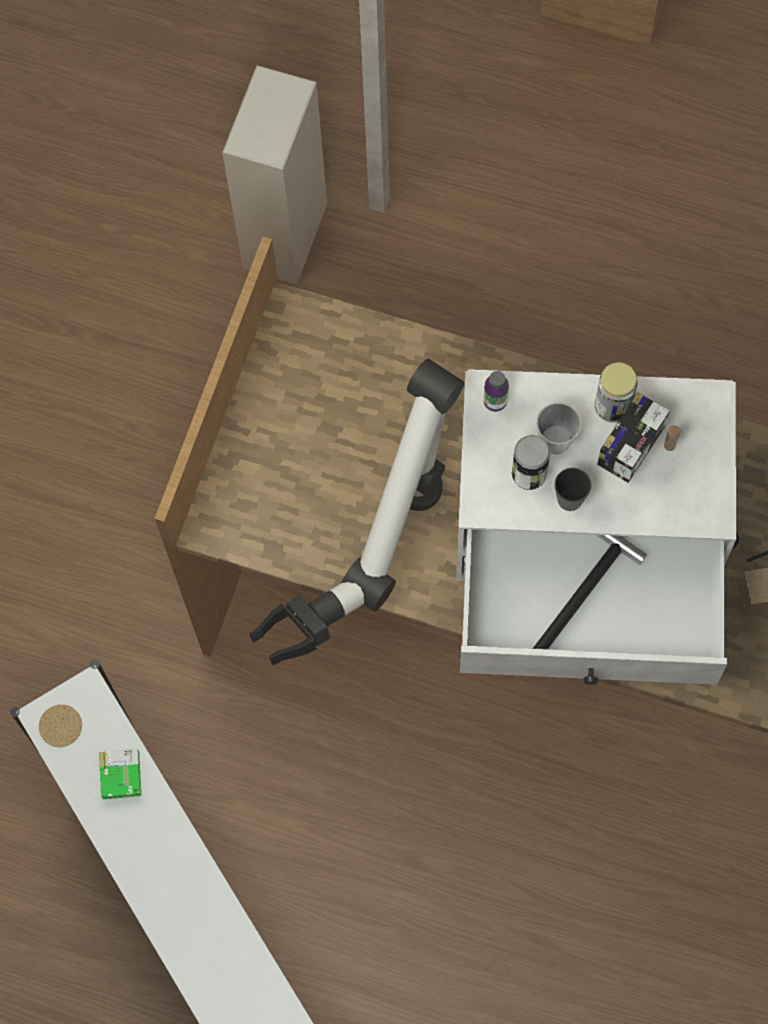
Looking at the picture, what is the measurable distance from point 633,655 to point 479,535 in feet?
1.376

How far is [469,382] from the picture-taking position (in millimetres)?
4119

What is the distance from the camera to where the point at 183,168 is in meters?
5.564

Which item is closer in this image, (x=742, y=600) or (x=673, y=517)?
(x=673, y=517)

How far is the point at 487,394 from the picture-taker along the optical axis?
4.037m

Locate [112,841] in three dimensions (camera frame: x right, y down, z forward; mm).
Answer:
(-520, 631, 4134)

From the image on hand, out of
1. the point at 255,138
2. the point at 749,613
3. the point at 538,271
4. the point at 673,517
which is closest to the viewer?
the point at 673,517

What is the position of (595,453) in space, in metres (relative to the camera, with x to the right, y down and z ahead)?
(0.398, -0.110, 4.068)

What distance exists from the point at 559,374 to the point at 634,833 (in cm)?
134.1

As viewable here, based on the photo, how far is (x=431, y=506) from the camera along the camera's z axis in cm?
438.0

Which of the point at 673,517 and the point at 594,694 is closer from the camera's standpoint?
the point at 673,517

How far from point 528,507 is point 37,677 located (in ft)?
5.227

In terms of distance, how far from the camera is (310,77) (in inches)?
222.29

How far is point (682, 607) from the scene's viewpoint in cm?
413.0

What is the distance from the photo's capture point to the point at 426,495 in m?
4.361

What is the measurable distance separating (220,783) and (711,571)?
1436 millimetres

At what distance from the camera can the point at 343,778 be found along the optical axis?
5.031m
